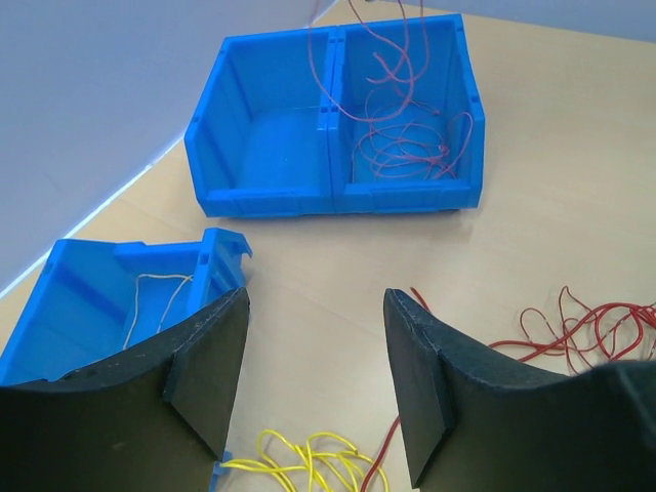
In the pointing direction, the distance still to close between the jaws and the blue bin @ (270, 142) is 15.3 in.
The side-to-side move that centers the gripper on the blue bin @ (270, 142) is 3.1 in to the left.
